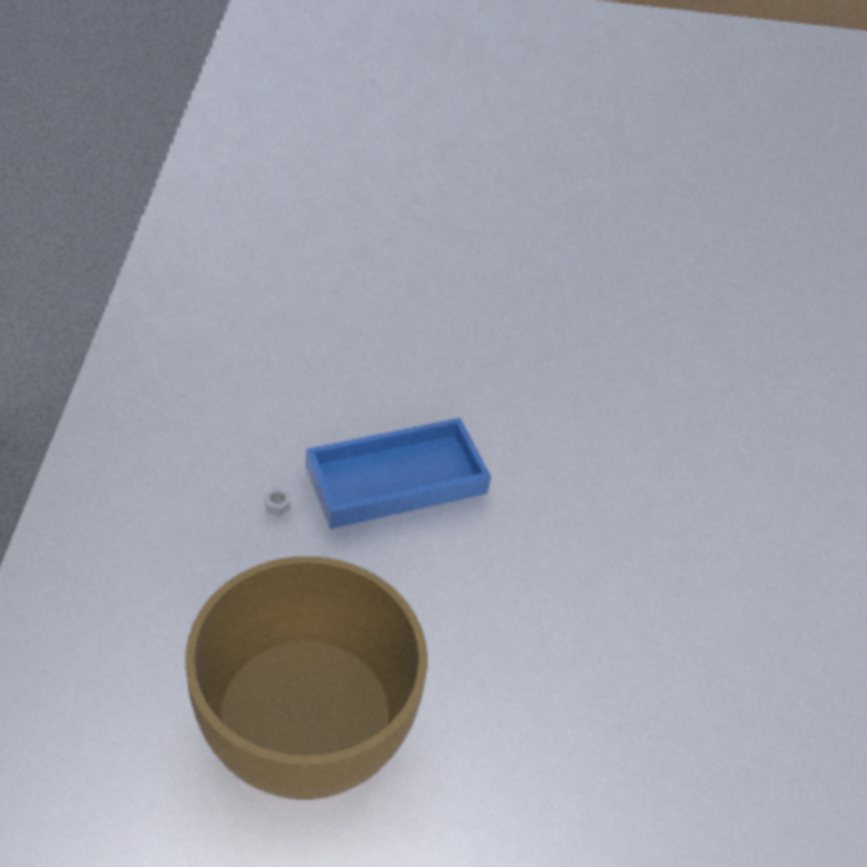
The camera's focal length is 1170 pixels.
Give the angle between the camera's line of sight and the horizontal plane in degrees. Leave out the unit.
46
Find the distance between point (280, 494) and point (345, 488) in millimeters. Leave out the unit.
35
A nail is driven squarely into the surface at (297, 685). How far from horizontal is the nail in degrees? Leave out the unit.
90
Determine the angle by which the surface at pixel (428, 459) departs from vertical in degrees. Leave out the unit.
90
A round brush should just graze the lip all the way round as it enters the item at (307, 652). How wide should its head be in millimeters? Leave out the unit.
94
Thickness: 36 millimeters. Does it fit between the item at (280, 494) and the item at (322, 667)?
yes
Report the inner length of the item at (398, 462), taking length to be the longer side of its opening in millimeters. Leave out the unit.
82
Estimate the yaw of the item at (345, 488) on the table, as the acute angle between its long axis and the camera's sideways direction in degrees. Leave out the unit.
21
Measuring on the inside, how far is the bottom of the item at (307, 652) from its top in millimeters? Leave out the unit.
49
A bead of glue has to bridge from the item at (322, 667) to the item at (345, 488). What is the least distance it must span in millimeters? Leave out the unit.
63
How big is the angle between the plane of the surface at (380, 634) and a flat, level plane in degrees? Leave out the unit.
78
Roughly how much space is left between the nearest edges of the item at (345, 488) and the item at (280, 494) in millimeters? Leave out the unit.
15
